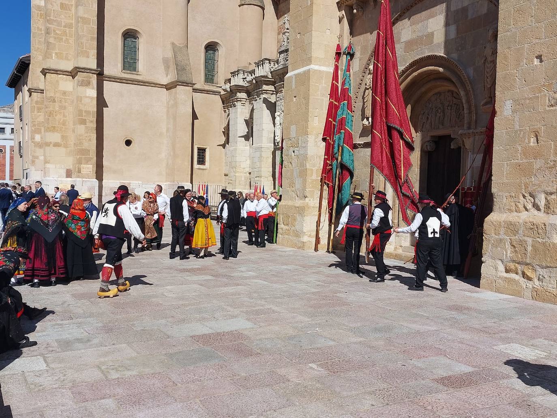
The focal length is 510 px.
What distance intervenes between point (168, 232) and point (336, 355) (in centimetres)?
1393

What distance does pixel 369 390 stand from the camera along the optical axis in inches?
161

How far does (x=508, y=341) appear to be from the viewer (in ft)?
18.0

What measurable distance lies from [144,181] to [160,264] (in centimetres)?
1611

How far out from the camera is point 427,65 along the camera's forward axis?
1117 centimetres

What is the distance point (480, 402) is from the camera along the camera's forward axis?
3.88 meters

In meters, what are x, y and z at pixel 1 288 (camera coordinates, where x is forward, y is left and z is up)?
(5.00, 2.73, -0.78)

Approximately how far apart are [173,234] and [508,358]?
8.35m

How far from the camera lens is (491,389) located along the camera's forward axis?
13.6 feet

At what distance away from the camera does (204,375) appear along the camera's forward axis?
4.35 m

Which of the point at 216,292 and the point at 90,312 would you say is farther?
the point at 216,292

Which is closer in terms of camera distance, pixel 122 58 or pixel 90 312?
pixel 90 312

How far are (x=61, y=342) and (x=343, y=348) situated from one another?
9.49 ft

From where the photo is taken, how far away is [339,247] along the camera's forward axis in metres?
13.5

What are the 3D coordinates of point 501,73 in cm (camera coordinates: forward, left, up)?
(827, -364, 220)

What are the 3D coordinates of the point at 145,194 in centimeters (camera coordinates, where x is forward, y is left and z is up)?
(1358, 355, 38)

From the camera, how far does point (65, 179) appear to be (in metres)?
23.6

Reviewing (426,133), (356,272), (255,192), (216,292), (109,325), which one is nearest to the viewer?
(109,325)

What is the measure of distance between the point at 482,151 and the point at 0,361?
8.69 metres

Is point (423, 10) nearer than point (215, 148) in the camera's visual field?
Yes

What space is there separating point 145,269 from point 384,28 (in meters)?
6.63

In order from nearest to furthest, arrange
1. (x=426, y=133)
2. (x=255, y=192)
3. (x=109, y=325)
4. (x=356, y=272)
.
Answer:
(x=109, y=325) → (x=356, y=272) → (x=426, y=133) → (x=255, y=192)

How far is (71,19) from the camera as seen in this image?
24.0m
